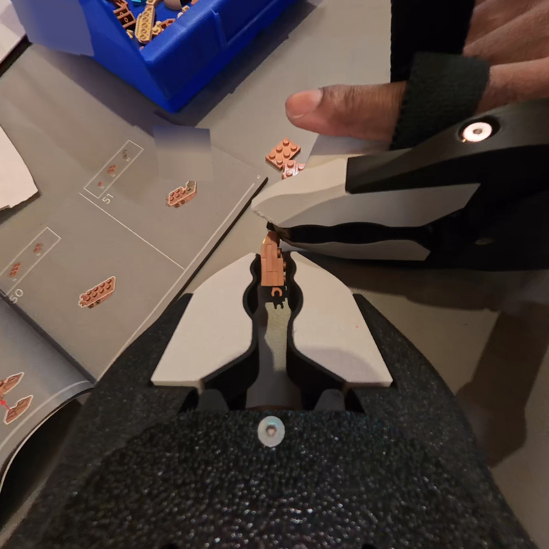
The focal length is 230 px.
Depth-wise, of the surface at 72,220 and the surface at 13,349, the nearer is the surface at 13,349.
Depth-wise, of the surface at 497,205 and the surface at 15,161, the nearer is the surface at 497,205.
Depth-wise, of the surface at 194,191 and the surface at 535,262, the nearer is the surface at 535,262.
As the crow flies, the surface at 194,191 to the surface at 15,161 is 0.167 metres.
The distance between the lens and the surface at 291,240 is 0.138 metres.
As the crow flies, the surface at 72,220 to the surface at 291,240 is 0.174 metres.
